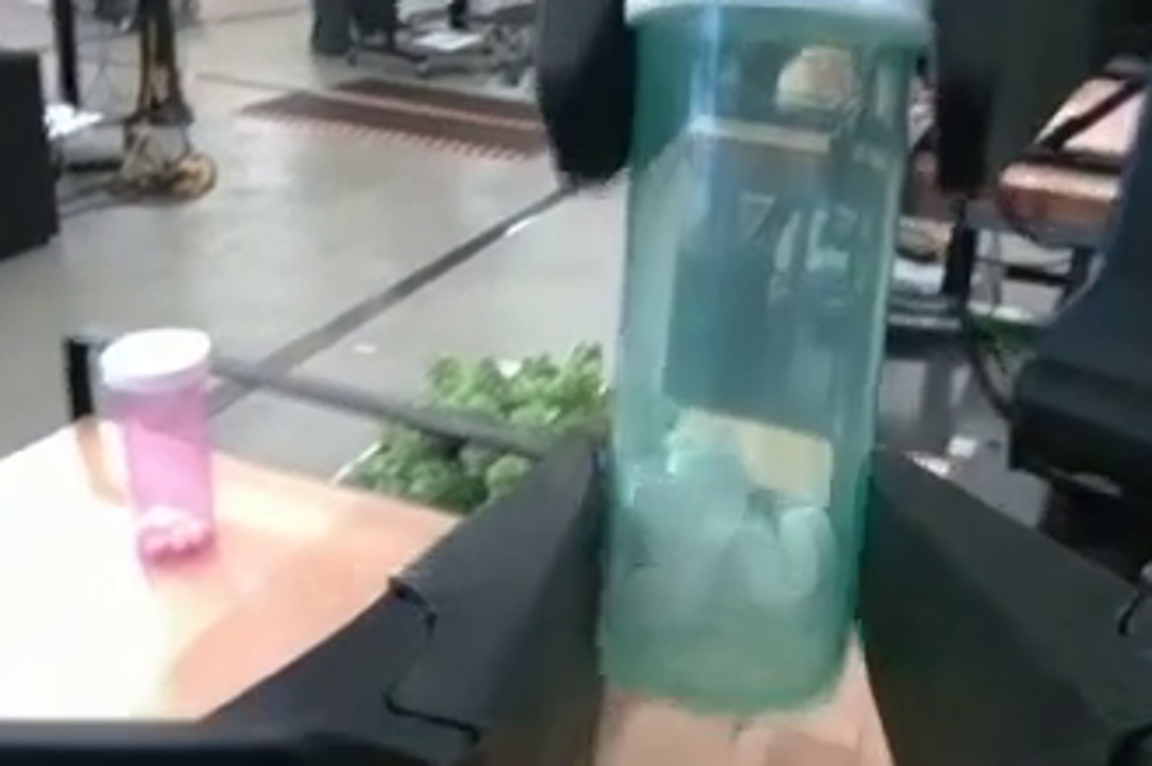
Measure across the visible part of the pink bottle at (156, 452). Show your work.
Real span ≈ 6.7 cm
Edges: (152, 330), (161, 557)
Span in the image = √((161 - 152)² + (557 - 330)²) = 227 px
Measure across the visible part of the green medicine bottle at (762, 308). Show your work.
Real span ≈ 2.2 cm
Edges: (624, 292), (881, 323)
Span in the image = √((881 - 624)² + (323 - 292)²) = 259 px
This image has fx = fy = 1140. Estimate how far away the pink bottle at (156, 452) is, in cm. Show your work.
Distance = focal length · real span / span in the image = 1140 · 6.7 / 227 = 33.6 cm
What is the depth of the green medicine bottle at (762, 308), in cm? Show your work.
Distance = focal length · real span / span in the image = 1140 · 2.2 / 259 = 9.7 cm
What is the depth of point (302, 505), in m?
0.357
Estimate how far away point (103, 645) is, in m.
0.289
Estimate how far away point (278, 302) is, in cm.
300.1
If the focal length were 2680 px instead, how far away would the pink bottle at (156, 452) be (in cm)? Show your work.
Distance = focal length · real span / span in the image = 2680 · 6.7 / 227 = 79.1 cm
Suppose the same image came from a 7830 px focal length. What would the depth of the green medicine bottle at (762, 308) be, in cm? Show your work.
Distance = focal length · real span / span in the image = 7830 · 2.2 / 259 = 66.5 cm
